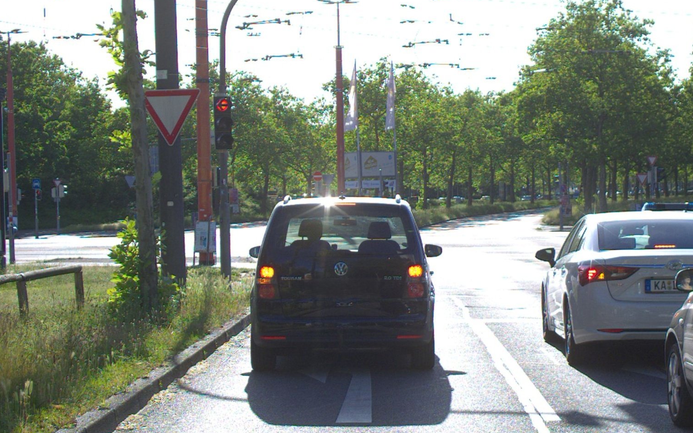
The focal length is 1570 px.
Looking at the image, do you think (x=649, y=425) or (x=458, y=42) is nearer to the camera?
(x=649, y=425)

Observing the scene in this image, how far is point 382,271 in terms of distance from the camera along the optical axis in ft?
46.3

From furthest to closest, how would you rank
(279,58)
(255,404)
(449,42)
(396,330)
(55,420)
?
(279,58)
(449,42)
(396,330)
(255,404)
(55,420)

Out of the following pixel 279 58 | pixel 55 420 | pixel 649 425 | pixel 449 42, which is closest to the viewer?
pixel 55 420

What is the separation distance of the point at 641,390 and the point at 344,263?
2.88 m

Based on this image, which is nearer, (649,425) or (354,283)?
(649,425)

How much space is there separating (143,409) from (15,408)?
4.45 feet

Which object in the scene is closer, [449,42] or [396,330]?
[396,330]

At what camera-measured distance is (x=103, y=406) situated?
10.9 metres

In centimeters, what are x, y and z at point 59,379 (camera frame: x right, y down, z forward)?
(-206, 116, 1131)

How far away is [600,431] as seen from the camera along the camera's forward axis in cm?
1087

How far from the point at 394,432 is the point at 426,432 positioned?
22 cm

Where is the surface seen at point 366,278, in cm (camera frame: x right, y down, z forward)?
(17, 54, 1390)

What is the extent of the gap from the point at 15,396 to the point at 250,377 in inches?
185

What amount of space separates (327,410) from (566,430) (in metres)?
2.01

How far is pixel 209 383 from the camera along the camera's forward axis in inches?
540

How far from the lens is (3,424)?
9.64m

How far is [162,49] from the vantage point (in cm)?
1880

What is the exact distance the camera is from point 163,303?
60.4 feet

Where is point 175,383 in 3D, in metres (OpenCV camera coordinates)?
(-1.41, 1.37, 12.94)

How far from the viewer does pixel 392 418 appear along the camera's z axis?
11422mm

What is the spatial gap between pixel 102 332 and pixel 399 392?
2.68 meters

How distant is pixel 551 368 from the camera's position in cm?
1489
